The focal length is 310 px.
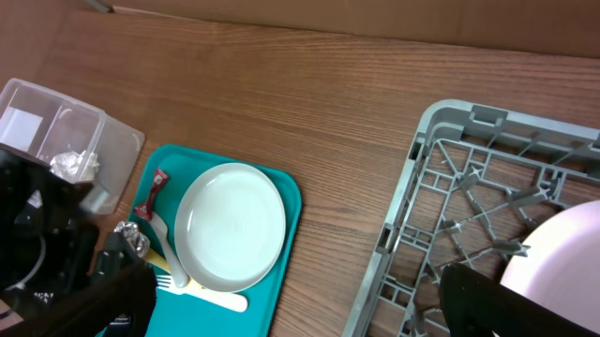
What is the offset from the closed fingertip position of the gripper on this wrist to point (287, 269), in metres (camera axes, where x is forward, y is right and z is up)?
(0.323, -0.013, -0.105)

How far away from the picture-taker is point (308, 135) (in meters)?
0.451

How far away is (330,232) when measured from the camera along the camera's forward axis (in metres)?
0.407

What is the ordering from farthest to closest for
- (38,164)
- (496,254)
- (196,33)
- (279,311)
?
(196,33)
(279,311)
(496,254)
(38,164)

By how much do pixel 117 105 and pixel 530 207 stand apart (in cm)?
70.9

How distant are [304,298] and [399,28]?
38.5 cm

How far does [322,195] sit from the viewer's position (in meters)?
0.423

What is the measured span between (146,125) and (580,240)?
0.643 meters

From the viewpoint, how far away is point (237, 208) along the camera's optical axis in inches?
18.05

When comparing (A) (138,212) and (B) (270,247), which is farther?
(A) (138,212)

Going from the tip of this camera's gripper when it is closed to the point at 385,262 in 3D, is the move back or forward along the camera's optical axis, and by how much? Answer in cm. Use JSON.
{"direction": "forward", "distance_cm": 22.1}

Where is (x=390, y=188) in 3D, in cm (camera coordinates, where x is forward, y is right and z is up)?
(39.3, 12.0, -2.8)

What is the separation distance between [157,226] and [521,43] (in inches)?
22.63

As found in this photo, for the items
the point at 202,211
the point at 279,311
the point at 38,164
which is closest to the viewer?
the point at 38,164

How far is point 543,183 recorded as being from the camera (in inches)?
12.93

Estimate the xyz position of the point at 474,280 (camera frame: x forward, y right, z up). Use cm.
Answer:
(7.9, 4.6, -3.0)

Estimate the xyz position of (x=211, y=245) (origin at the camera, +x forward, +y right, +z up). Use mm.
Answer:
(460, -130, -119)

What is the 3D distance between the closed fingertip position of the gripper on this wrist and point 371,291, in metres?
0.232

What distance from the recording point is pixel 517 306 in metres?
0.065

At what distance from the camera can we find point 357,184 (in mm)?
409

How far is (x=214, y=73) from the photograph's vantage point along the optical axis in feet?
1.787

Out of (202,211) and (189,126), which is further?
(189,126)

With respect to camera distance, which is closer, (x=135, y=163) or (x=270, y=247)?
(x=270, y=247)

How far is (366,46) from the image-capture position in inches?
17.73

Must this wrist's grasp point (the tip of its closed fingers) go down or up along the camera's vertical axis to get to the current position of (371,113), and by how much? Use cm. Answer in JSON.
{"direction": "up", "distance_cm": 10.9}

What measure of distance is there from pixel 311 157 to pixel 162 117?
12.18 inches

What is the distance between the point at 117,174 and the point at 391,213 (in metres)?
0.473
